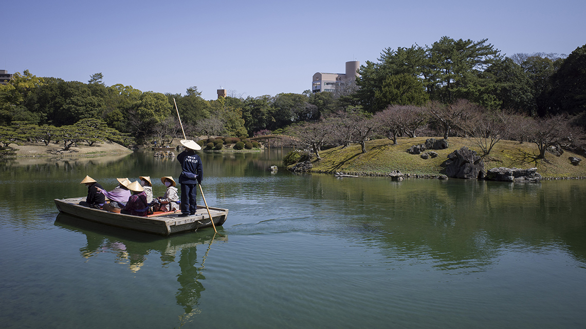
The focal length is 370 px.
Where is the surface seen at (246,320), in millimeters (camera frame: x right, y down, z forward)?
(-615, 2086, 4980)

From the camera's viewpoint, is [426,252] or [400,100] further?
[400,100]

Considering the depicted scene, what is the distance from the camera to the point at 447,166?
24781mm

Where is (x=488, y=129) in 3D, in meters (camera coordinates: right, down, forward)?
(13.55, -2.44, 25.81)

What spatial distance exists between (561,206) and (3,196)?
2114cm

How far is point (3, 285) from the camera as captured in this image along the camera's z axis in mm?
6094

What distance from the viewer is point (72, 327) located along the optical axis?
15.7 feet

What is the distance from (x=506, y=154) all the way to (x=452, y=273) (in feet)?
75.6

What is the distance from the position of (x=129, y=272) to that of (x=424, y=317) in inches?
199

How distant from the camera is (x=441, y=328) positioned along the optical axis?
4.78m

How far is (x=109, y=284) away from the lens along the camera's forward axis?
20.4 ft

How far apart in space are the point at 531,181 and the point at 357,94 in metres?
25.7

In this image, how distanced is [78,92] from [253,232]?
54.2m

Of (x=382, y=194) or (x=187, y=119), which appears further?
(x=187, y=119)

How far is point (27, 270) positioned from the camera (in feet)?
22.3

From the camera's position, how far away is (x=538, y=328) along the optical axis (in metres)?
4.83

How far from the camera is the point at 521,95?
38.1 m

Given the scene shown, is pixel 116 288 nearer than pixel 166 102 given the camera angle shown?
Yes

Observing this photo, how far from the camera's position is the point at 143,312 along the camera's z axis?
17.0ft

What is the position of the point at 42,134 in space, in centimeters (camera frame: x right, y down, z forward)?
(-2760, -326, 4103)

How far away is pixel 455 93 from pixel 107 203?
36.5 metres

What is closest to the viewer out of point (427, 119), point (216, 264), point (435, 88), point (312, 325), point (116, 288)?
point (312, 325)

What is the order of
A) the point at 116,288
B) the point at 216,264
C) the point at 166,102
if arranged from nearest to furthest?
the point at 116,288 < the point at 216,264 < the point at 166,102
